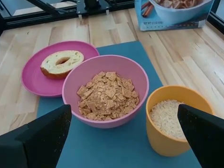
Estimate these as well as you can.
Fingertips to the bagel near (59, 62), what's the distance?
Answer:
32.7cm
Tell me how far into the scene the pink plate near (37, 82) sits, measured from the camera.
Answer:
37.2cm
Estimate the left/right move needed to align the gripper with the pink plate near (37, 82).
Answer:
19.1cm left
